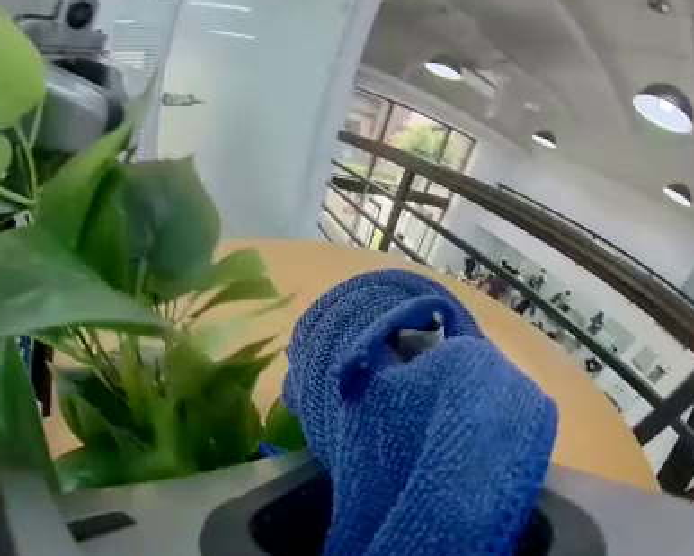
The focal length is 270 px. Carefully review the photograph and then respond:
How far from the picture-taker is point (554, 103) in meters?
4.034

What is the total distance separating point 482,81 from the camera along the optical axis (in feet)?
11.678

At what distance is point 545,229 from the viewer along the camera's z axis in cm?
66.9

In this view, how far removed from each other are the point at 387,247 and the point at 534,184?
6239 millimetres

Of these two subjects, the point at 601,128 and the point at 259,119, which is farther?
the point at 601,128

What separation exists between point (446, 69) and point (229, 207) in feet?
11.114

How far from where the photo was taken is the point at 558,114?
4185 mm

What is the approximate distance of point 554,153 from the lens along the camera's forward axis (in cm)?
496.8

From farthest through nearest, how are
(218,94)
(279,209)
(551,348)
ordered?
(279,209)
(218,94)
(551,348)

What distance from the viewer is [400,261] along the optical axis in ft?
2.319

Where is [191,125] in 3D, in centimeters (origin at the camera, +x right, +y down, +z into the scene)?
(-93.7, -90.1, 147.9)

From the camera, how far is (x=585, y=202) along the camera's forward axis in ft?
14.633

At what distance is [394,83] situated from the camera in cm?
445.1

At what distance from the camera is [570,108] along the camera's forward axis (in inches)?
154.39

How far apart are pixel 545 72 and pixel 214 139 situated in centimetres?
538.5

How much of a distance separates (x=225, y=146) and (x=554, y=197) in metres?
6.562

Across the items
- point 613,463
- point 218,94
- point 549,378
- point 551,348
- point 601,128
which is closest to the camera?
point 613,463

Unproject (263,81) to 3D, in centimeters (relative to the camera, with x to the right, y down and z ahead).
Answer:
(-52.7, -114.9, 146.9)

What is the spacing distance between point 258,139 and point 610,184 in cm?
636.9

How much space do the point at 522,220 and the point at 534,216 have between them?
4.3 cm

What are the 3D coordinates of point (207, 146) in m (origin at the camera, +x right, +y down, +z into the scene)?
(-0.864, -0.800, 1.580)

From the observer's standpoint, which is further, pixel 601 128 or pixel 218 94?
pixel 601 128

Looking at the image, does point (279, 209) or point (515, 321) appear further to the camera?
point (279, 209)
